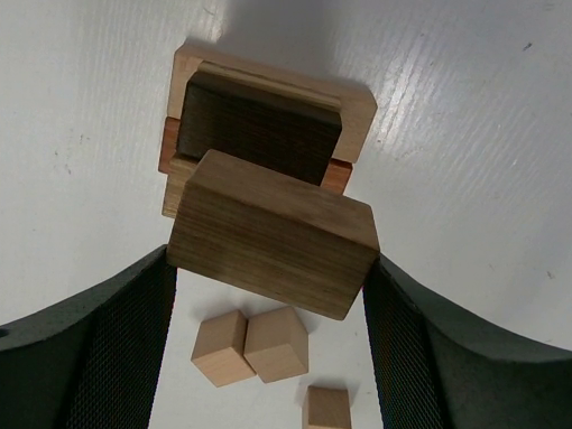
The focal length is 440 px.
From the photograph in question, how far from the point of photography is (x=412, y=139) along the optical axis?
0.209m

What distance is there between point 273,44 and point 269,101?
4.1 cm

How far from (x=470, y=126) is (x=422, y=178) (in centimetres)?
3.4

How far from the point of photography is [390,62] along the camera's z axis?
0.189 m

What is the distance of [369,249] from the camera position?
129 millimetres

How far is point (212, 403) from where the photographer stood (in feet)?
1.104

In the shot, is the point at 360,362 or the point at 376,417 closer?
the point at 360,362

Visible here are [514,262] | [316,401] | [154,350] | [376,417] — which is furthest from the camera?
[376,417]

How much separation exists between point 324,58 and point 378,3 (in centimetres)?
3.1

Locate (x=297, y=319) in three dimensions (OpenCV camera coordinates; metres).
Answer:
(0.007, 0.065, 0.275)

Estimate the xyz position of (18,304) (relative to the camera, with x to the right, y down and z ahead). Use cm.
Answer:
(-17.4, 5.8, 28.5)

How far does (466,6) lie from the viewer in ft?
0.574

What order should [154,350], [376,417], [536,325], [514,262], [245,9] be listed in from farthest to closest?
[376,417]
[536,325]
[514,262]
[245,9]
[154,350]

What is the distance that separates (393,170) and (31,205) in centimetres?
19.6

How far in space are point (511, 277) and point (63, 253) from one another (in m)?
0.263

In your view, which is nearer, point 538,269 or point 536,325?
point 538,269

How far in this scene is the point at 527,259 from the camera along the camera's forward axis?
246 mm

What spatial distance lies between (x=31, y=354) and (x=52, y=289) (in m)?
0.239

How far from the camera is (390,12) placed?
178 mm

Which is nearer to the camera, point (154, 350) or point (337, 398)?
point (154, 350)

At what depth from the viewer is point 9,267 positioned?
0.268m

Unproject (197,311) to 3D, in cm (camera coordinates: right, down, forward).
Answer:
(-5.6, 6.2, 28.2)

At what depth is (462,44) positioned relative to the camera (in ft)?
0.602
